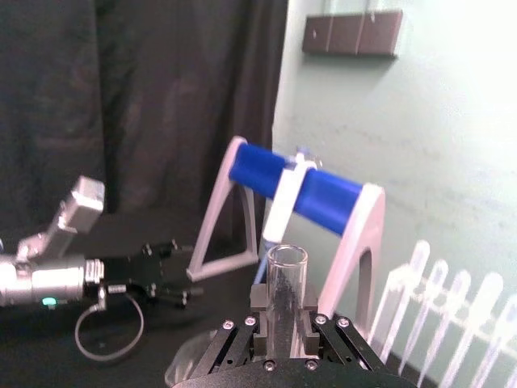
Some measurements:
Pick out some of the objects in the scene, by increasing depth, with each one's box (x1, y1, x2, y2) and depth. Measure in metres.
clear plastic pipette: [439, 272, 503, 388], 0.304 m
clear plastic pipette: [417, 270, 471, 387], 0.322 m
clear plastic pipette: [398, 259, 448, 375], 0.341 m
clear plastic pipette: [380, 240, 430, 363], 0.351 m
blue and white stand: [187, 137, 385, 333], 0.384 m
brown wall switch box: [358, 11, 402, 57], 0.700 m
white pipette rack: [368, 241, 517, 388], 0.723 m
brown wall switch box: [327, 14, 364, 54], 0.757 m
black curtain: [0, 0, 287, 237], 0.775 m
brown wall switch box: [302, 16, 332, 53], 0.807 m

